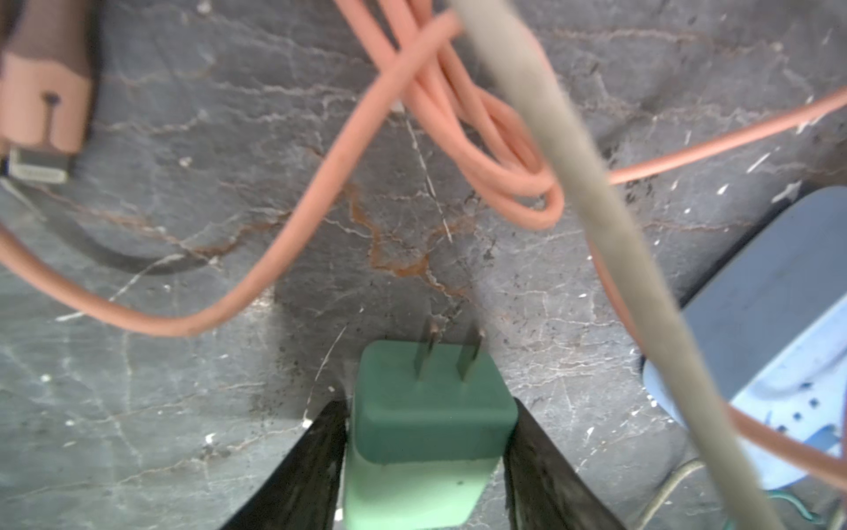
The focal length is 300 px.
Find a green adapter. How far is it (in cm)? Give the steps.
Location: (433, 418)
Edges: (350, 420), (508, 439)
Apparent size = sqrt((508 - 350)^2 + (439 - 420)^2) = 159 px
True size ≈ 3.9 cm
Distance from the camera = focal length * true size / apparent size = 300 * 3.9 / 159 = 7.4 cm
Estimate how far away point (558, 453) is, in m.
0.07
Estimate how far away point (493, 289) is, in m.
0.09
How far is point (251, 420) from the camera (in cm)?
9.1
